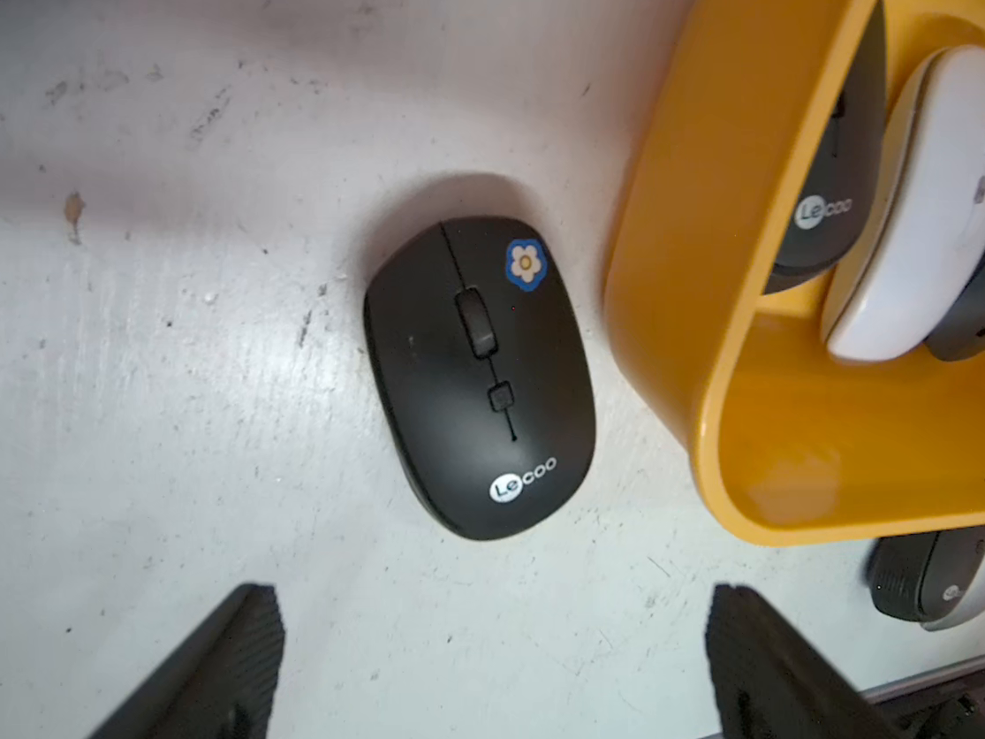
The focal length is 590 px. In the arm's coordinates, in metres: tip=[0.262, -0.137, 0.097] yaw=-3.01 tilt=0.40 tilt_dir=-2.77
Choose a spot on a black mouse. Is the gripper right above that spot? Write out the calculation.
Black mouse: at (478, 357)
Spot straight below the gripper: (392, 404)
Offset right in the picture ~ 0.022 m
Offset up in the picture ~ 0.009 m
Picture right, in the arm's axes = (cos(yaw), sin(yaw)) = (cos(-3.01), sin(-3.01)) = (-0.991, -0.131)
Picture up, in the arm's axes = (-sin(yaw), cos(yaw)) = (0.131, -0.991)
Move = offset right * picture right + offset up * picture up = 0.022 * (-0.991, -0.131) + 0.009 * (0.131, -0.991) = (-0.021, -0.012) m
Goal = tip + move = (0.262, -0.137) + (-0.021, -0.012) = (0.241, -0.149) m
Length of the move = sqrt((-0.021)**2 + (-0.012)**2) = 0.024 m
Lined up (within 0.02 m)? 0.024 >= 0.02, so no
